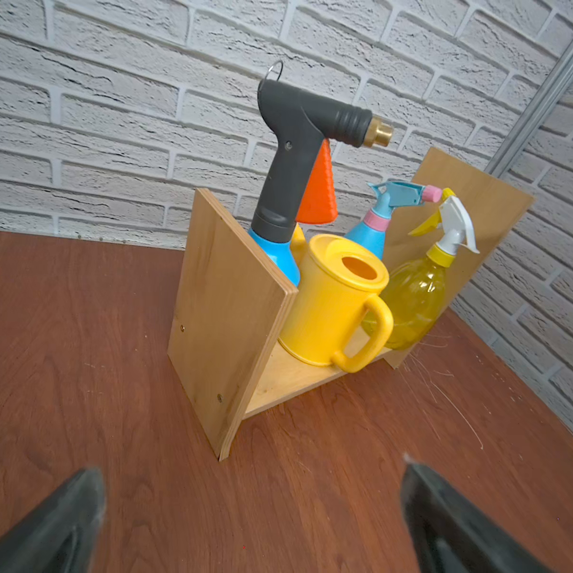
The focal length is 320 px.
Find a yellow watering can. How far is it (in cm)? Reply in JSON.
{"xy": [343, 275], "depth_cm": 31.9}
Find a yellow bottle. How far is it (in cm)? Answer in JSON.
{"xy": [413, 295], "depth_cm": 43.4}
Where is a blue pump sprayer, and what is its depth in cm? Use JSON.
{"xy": [397, 194], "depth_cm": 37.9}
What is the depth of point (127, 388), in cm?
37.3
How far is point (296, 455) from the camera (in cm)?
37.7
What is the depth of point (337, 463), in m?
0.383
